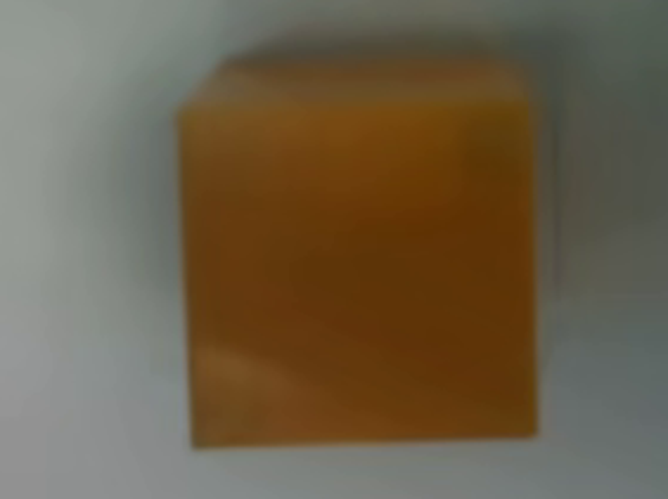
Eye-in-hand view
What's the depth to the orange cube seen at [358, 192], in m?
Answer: Around 0.165 m.
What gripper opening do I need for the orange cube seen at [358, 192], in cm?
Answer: It's about 4.0 cm across.
